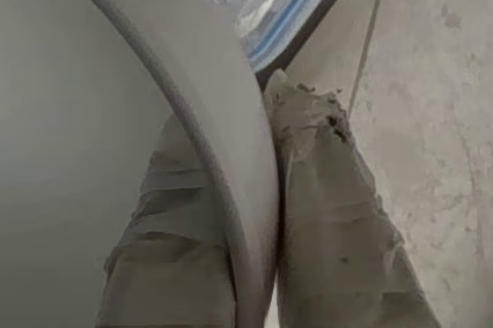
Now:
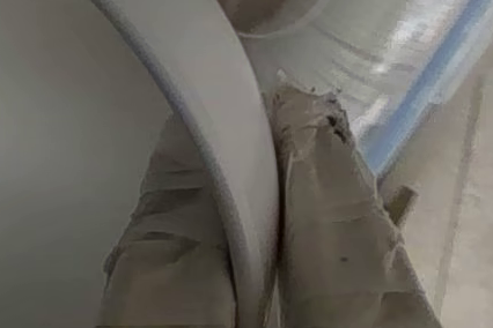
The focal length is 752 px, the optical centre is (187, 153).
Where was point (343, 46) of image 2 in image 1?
out of view
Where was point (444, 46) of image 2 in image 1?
out of view
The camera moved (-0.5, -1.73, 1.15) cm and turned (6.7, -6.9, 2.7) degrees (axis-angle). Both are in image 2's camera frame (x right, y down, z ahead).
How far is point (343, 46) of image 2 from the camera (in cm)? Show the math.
Same point in image 1: out of view, so can't triangulate
Estimated depth ≈ 38.2 cm
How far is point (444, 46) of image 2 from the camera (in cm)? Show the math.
Same point in image 1: out of view, so can't triangulate
Estimated depth ≈ 34.3 cm
